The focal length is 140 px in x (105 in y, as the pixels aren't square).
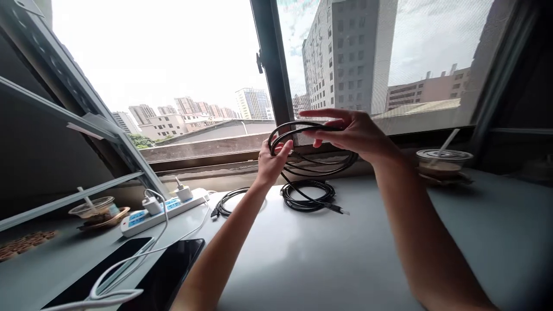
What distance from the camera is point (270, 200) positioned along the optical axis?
44.1 centimetres

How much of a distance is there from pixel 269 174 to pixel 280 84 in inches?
15.90

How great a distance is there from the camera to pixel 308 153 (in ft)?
1.815

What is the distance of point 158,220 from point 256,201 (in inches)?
14.84

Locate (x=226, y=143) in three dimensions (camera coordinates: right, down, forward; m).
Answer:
(-0.208, -0.072, 0.567)

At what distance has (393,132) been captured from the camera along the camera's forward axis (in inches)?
48.37

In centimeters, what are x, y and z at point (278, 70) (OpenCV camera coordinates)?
(0.9, -35.5, 42.5)

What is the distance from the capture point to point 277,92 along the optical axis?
17.42 inches

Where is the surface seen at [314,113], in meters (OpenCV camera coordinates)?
(0.054, -0.081, 0.194)

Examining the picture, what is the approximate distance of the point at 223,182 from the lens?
1.863ft

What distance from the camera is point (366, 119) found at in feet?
0.550

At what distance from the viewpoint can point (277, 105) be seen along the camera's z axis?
0.453 metres

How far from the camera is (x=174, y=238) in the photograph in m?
0.357

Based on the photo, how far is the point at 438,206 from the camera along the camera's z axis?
38.0 cm
